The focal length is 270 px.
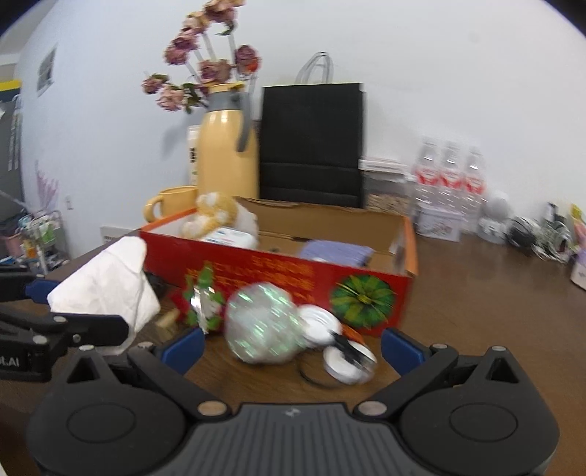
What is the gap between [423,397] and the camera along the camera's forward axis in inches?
2.23

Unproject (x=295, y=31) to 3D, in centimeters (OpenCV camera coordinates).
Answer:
(0.5, -65.8, 56.2)

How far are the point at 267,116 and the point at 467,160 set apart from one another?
1.685ft

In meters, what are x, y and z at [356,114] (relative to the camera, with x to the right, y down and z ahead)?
(0.136, -0.326, 0.517)

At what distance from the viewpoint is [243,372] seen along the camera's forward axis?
20.7cm

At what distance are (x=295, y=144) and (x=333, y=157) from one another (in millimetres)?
100

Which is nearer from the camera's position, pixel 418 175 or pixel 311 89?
pixel 311 89

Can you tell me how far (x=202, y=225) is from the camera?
1.197 feet

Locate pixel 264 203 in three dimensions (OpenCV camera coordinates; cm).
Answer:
(-5.3, -10.9, 48.5)

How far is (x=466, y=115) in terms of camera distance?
0.516m

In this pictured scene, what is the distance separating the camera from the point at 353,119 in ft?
1.723

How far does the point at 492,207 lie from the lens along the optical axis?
530mm

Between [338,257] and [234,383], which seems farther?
[338,257]

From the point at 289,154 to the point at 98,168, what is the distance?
3.370 ft

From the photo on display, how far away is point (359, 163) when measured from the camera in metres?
0.561

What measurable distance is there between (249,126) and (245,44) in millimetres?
429

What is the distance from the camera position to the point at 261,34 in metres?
0.591

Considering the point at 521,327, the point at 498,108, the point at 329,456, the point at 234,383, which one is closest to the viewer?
the point at 329,456

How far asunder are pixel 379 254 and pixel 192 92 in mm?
634

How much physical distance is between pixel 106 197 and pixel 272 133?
951mm

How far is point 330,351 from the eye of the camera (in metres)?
0.219

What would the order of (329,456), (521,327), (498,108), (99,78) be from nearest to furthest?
(329,456) < (521,327) < (498,108) < (99,78)
